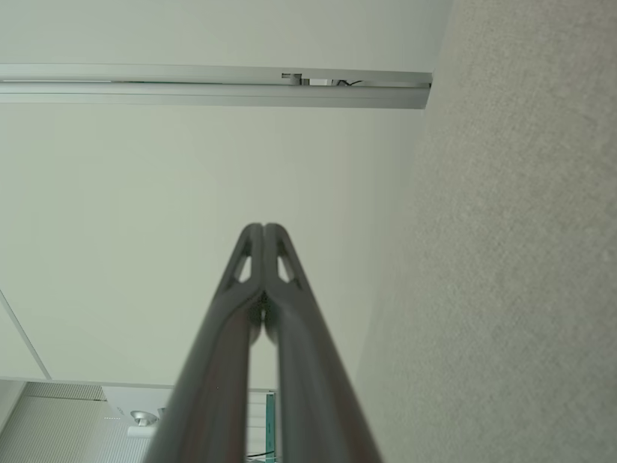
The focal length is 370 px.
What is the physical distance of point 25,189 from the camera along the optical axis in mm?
742

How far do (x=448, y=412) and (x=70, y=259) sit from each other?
35.56 inches

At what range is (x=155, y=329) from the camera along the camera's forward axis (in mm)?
1027

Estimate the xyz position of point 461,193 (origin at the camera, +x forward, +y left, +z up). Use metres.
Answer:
(0.290, -0.115, 0.029)

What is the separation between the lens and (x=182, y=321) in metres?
1.013

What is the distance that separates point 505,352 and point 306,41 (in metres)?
0.561

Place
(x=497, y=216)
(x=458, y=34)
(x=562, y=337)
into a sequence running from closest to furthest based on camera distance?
1. (x=562, y=337)
2. (x=497, y=216)
3. (x=458, y=34)

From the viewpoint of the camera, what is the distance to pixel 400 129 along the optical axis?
71.1 cm

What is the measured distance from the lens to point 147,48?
1.978ft

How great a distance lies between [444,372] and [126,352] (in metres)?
1.048

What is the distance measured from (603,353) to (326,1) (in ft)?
1.953

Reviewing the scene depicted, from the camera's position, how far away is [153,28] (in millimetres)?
584

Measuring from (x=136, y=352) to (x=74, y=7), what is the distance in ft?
3.049

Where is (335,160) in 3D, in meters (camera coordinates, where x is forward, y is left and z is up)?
(0.746, -0.052, 0.144)

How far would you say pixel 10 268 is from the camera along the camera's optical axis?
873 millimetres

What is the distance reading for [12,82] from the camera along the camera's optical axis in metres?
0.613

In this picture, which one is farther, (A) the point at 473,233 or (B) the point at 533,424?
(A) the point at 473,233

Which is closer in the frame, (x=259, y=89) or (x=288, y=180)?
(x=259, y=89)

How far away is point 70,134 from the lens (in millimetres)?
679

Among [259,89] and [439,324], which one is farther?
[259,89]

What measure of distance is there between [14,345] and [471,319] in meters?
1.322

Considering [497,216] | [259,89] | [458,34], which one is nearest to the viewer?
[497,216]

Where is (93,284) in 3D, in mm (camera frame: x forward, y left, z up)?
(917, 567, -140)
